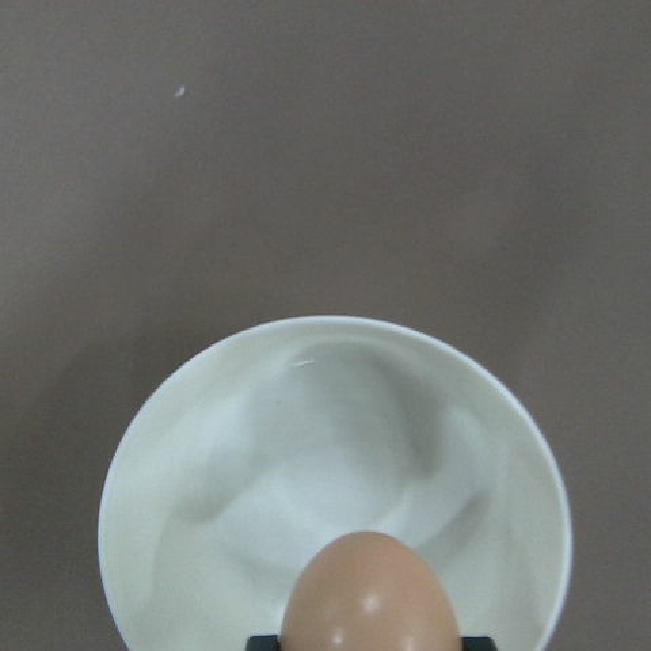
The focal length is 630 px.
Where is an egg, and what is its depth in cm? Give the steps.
Position in the image: (366, 596)
Opposite edges: (292, 591), (444, 591)
Size in pixels = 444 - 292 = 152 px
Actual size ≈ 3.8 cm
Distance = focal length * actual size / size in pixels = 630 * 3.8 / 152 = 15.8 cm
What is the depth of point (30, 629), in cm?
22.3
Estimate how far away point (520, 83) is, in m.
0.20
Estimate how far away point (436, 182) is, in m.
0.21
